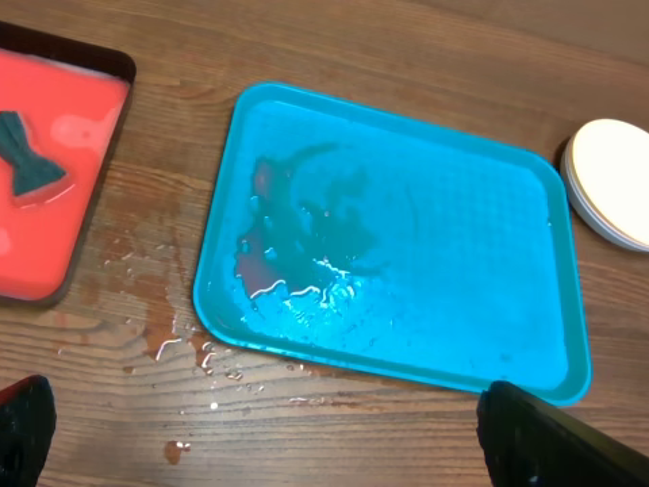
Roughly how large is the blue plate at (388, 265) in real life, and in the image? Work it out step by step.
Physical size: about 41.2 cm
Edges: (212, 205), (577, 283)
Apparent size = sqrt((577 - 212)^2 + (283 - 205)^2) = 373 px
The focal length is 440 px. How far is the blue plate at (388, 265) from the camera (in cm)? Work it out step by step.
Depth = focal length * physical size / apparent size = 440 * 41.2 / 373 = 48.6 cm
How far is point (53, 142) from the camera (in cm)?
43.2
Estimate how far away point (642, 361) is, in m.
0.481
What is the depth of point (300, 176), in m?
0.479
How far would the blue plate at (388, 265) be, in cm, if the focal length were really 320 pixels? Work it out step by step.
Depth = focal length * physical size / apparent size = 320 * 41.2 / 373 = 35.3 cm
